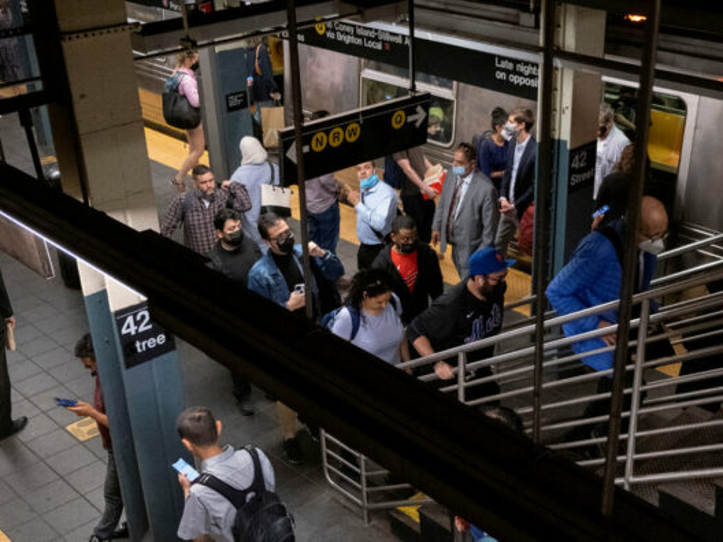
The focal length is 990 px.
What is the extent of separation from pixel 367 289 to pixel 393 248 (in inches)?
51.7

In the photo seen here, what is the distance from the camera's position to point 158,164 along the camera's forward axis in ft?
48.6

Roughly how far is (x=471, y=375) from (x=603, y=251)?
156 cm

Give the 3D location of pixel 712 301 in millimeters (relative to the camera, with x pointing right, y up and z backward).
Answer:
(1597, -140, -4419)

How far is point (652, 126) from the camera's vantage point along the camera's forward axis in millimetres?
9117

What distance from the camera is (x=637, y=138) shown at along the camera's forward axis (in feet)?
4.64

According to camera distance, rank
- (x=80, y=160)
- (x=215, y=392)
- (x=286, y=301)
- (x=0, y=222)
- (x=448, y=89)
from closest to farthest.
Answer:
(x=0, y=222), (x=80, y=160), (x=286, y=301), (x=215, y=392), (x=448, y=89)

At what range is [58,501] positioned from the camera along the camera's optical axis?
26.1 feet

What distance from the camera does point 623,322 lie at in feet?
5.19

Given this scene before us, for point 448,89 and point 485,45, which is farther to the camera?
point 448,89

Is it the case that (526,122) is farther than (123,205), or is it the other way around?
(526,122)

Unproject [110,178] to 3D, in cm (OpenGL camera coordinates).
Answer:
(-147, 54, -589)

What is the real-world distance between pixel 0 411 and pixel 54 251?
5.32ft

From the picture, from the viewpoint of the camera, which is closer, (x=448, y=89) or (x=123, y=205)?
(x=123, y=205)

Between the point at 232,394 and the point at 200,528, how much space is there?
320cm

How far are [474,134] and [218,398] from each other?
4.11m

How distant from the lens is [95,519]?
25.4ft

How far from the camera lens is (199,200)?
29.3 ft

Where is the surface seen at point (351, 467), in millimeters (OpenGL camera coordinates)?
(-74, -1447, -7311)

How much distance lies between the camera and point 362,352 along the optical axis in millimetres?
2409

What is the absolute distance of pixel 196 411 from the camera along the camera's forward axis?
6013 mm

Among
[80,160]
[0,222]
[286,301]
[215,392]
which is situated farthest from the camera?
[215,392]

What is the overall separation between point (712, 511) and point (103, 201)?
3831 mm
